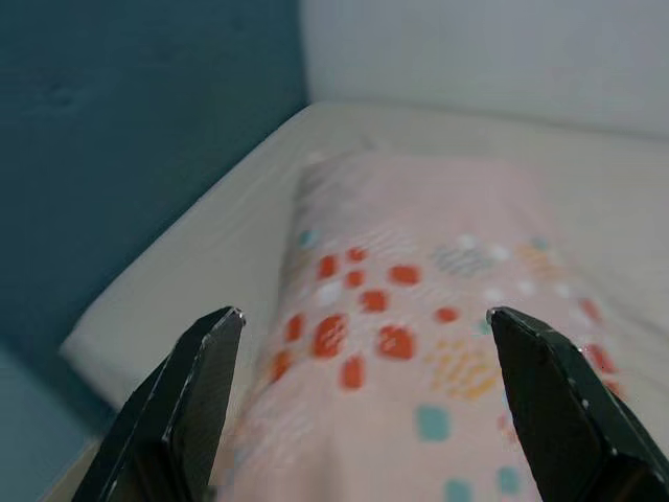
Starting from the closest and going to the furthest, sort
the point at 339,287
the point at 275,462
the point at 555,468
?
the point at 555,468, the point at 275,462, the point at 339,287

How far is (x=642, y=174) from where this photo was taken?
81.0 centimetres

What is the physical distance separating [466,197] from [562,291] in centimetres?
16.1

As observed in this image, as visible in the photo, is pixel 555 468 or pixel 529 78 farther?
pixel 529 78

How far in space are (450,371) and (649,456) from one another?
0.925ft

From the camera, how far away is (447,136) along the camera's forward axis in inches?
35.83

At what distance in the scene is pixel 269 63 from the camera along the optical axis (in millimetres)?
914

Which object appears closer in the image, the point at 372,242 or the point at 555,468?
the point at 555,468

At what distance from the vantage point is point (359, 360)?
0.352 metres

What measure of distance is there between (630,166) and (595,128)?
132 mm

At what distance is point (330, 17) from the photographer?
3.186ft

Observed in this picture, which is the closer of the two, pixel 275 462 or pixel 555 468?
pixel 555 468

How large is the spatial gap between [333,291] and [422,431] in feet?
0.502

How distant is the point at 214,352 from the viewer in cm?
9.2

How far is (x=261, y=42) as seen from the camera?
87.6 cm

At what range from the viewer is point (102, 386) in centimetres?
60.2

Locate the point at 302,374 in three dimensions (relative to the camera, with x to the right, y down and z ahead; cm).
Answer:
(-2.9, 10.4, 35.9)

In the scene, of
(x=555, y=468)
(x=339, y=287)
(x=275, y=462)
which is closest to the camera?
(x=555, y=468)

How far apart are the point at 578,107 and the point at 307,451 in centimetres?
90.7

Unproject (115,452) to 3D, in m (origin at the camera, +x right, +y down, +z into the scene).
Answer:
(-0.034, 0.031, 0.065)

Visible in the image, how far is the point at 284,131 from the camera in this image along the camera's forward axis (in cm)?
99.1

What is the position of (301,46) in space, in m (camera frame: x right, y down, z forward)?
(-0.083, -0.483, 1.011)

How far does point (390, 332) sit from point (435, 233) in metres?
0.147
